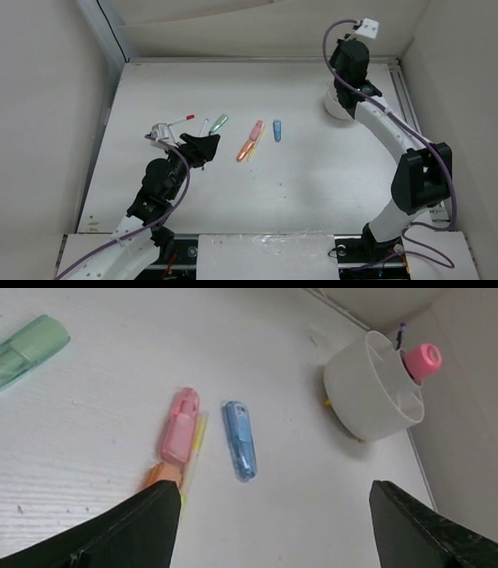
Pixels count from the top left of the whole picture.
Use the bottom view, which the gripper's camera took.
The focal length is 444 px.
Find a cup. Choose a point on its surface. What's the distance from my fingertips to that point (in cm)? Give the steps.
Where the fingertips would meet: pixel (273, 489), depth ≈ 14.9 cm
Cup: pixel (369, 389), depth ≈ 57.8 cm
Forward = object depth − fingertip depth = 57.8 − 14.9 = 42.9 cm
Right of the fingertips ≈ 10.9 cm
Down from the fingertips ≈ -8.3 cm
Total distance = √(forward² + right² + down²) = √(42.9² + 10.9² + (-8.3)²) = 45.0 cm
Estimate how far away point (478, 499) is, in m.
0.824
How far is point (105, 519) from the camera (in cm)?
10.5
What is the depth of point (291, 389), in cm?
58.8
